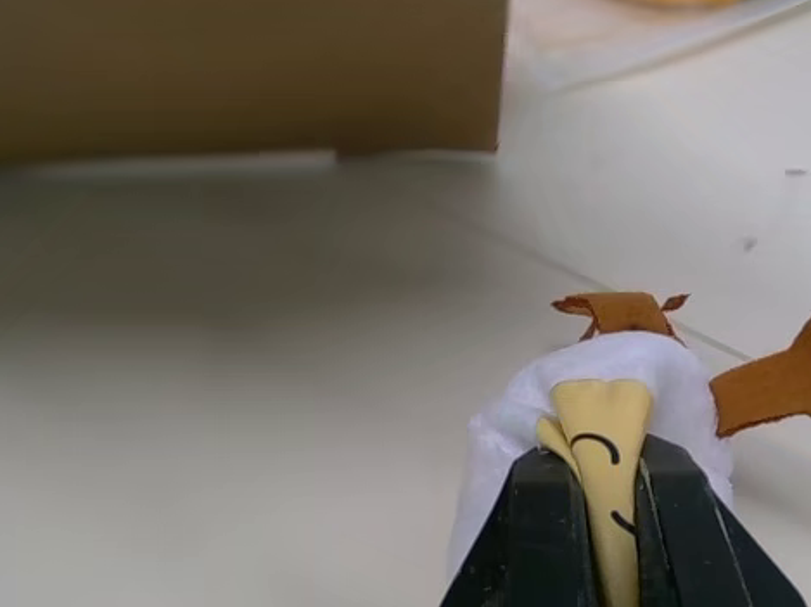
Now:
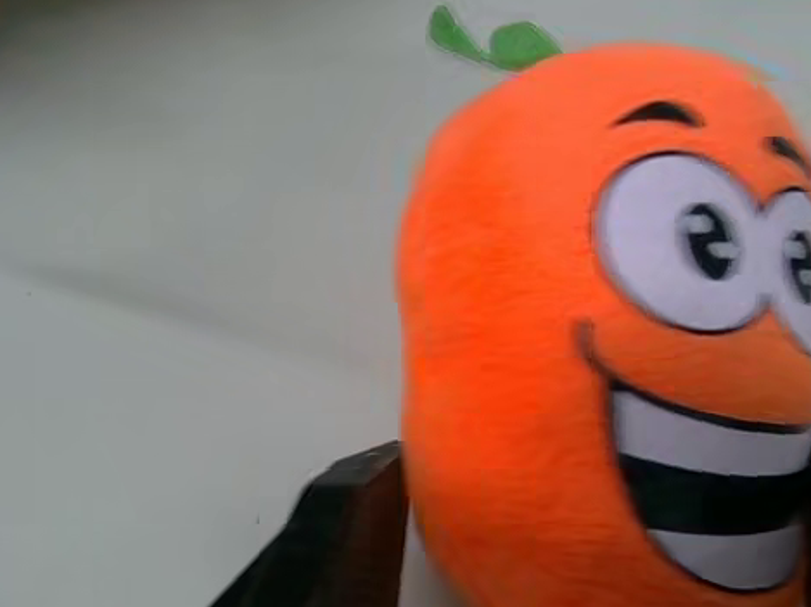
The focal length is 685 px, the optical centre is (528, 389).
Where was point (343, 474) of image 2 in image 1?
on the gripper
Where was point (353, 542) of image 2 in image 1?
on the gripper
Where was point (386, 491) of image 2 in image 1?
on the gripper
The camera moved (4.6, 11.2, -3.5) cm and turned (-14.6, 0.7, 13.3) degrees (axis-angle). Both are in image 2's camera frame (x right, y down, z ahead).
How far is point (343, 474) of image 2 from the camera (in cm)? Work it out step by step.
Match in image 1: it moves with the camera, so can't triangulate
Depth by eye ≈ 8.2 cm
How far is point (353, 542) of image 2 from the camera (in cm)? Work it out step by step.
Match in image 1: it moves with the camera, so can't triangulate
Depth by eye ≈ 7.2 cm
